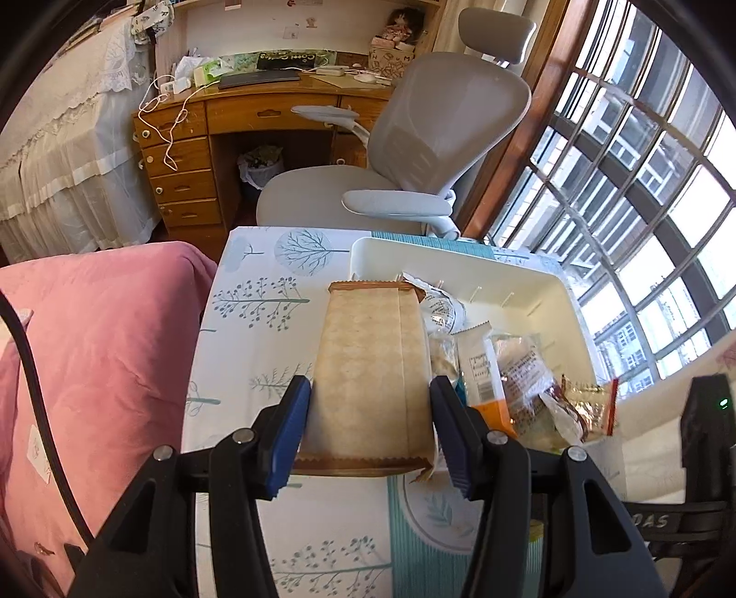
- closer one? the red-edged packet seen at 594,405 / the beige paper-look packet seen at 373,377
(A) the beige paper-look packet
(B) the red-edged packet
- A
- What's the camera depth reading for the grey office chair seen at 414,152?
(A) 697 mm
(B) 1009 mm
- A
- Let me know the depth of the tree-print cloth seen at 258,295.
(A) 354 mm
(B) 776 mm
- A
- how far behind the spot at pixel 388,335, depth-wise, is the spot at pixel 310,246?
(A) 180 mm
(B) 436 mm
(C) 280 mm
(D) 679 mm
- C
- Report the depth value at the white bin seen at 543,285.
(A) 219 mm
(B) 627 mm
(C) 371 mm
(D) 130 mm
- C
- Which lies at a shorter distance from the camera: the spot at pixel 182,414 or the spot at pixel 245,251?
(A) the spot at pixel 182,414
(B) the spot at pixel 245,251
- B
